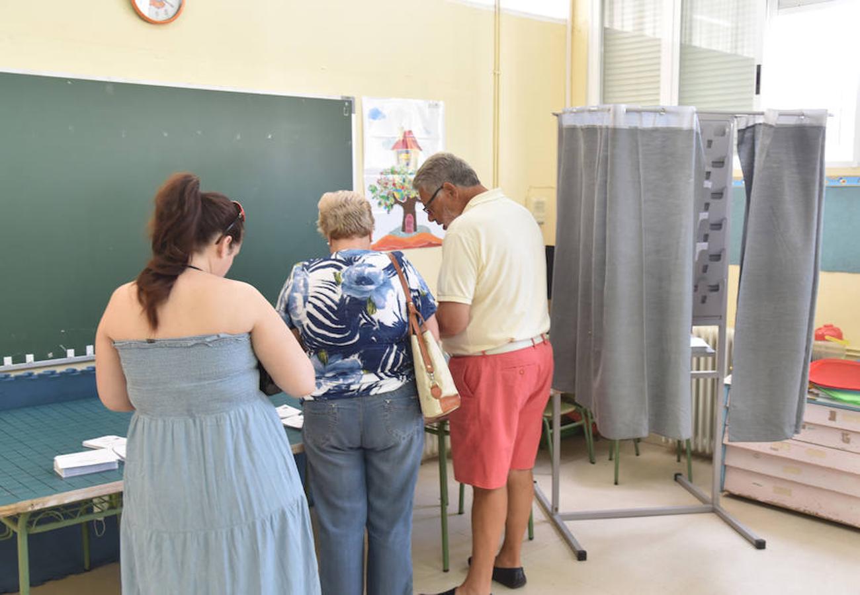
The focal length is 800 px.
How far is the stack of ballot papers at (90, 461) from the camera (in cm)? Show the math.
Edge pixels: (53, 468), (119, 457)
Actual span ~ 18.3 cm
Span in pixels = sqrt((119 - 53)**2 + (468 - 457)**2) = 67 px
Distance from the camera = focal length * actual span / span in pixels = 800 * 18.3 / 67 = 218.5 cm
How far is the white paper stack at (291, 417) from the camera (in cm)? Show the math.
Edge pixels: (278, 416), (303, 416)
Actual span ~ 8.4 cm
Span in pixels = 303 - 278 = 25 px
Distance from the camera = focal length * actual span / span in pixels = 800 * 8.4 / 25 = 268.8 cm
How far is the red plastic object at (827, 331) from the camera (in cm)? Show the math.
Edge pixels: (814, 333), (843, 333)
Actual span ~ 13.4 cm
Span in pixels = 843 - 814 = 29 px
Distance from the camera = focal length * actual span / span in pixels = 800 * 13.4 / 29 = 369.7 cm
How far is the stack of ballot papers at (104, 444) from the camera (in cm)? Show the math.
Edge pixels: (82, 441), (125, 457)
Actual span ~ 13.6 cm
Span in pixels = sqrt((125 - 82)**2 + (457 - 441)**2) = 46 px
Distance from the camera = focal length * actual span / span in pixels = 800 * 13.6 / 46 = 236.5 cm
